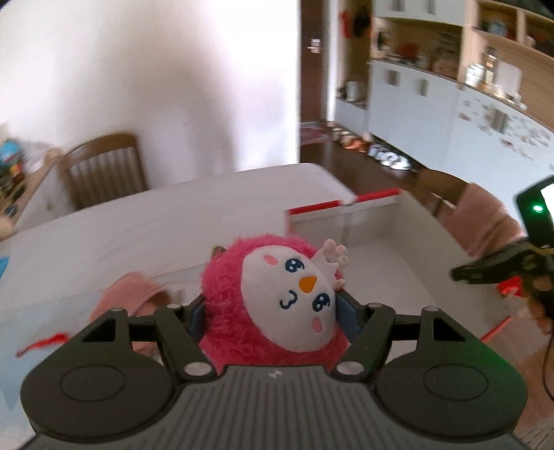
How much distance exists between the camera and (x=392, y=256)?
42.5cm

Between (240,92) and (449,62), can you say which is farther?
(449,62)

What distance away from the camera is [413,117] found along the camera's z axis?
71.19 inches

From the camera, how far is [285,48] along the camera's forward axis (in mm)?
1037

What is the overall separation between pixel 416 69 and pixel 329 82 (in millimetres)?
1236

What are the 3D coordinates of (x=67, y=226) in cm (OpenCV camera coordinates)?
(-52.4, -0.6, 50.4)

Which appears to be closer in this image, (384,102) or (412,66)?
(412,66)

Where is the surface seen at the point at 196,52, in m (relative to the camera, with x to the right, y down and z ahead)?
(-0.342, -0.778, 0.914)

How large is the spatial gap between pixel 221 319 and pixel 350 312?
5.9 centimetres

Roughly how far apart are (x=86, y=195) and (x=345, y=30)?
2.946 m

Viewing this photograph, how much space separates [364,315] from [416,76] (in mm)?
2264

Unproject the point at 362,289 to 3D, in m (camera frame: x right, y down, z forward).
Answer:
(0.137, 0.093, 0.376)

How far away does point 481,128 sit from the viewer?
4.003ft

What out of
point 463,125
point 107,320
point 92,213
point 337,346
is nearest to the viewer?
point 107,320

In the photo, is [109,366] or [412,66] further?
[412,66]

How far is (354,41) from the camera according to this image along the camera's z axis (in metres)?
2.233

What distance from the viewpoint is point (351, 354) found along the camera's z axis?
2.55 inches

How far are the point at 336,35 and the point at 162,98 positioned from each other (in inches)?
92.43

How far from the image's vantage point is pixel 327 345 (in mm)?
115

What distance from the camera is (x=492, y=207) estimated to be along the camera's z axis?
476 mm

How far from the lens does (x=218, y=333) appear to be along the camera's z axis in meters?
0.112

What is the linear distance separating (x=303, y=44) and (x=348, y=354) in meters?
3.082

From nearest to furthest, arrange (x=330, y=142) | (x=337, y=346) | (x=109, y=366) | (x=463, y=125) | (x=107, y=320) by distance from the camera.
(x=109, y=366) → (x=107, y=320) → (x=337, y=346) → (x=463, y=125) → (x=330, y=142)
